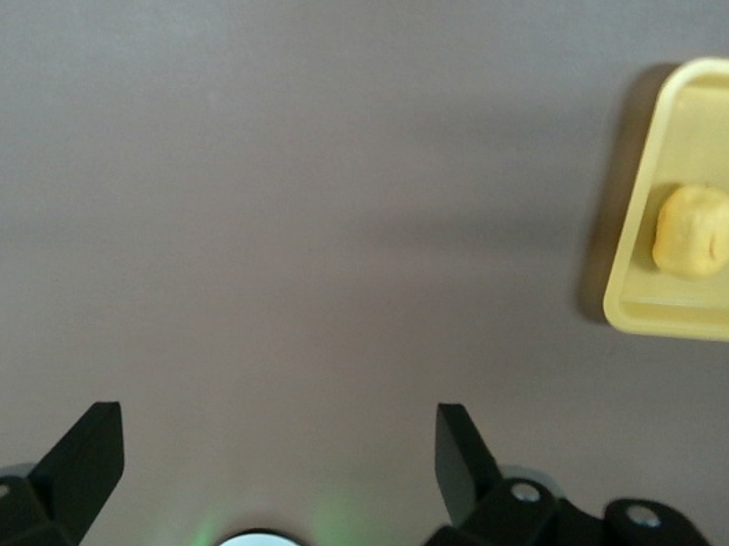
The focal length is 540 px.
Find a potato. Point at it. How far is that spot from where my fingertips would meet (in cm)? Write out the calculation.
Where the fingertips would meet: at (280, 438), depth ~ 16.4 cm
Potato: at (696, 238), depth ~ 47.8 cm
Forward = object depth - fingertip depth = 47.8 - 16.4 = 31.4 cm
Right of the fingertips ~ 35.7 cm
Down from the fingertips ~ -6.1 cm
Total distance = sqrt(forward**2 + right**2 + down**2) = sqrt(31.4**2 + 35.7**2 + (-6.1)**2) = 47.9 cm
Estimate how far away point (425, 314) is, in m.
0.553
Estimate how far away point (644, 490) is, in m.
0.611
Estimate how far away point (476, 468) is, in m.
0.116
